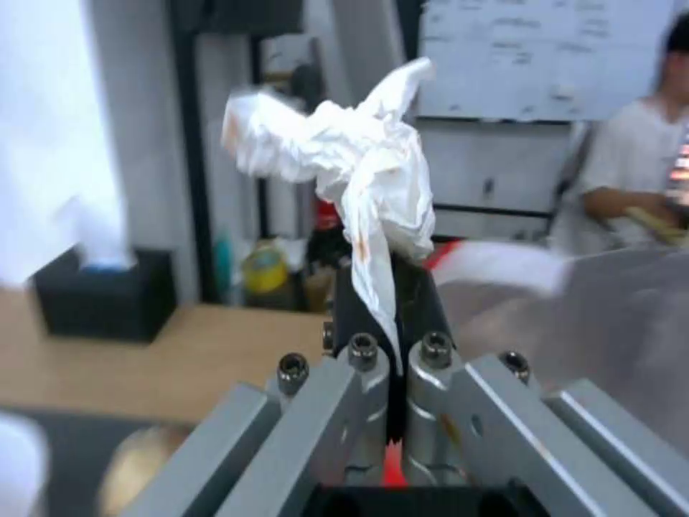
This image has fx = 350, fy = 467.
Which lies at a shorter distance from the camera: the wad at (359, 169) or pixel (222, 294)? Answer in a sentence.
The wad at (359, 169) is closer.

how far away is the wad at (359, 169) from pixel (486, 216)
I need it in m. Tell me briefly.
About 3.13 m apart.

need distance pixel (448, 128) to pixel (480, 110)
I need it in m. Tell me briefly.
Roughly 0.31 m in a straight line.

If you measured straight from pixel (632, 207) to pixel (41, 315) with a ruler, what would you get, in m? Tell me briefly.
Just about 1.86 m.

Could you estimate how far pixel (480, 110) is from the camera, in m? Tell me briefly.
Roughly 2.52 m.

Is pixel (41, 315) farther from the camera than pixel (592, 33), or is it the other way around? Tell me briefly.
Pixel (592, 33), I'd say.

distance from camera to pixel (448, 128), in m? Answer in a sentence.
Its depth is about 2.78 m.

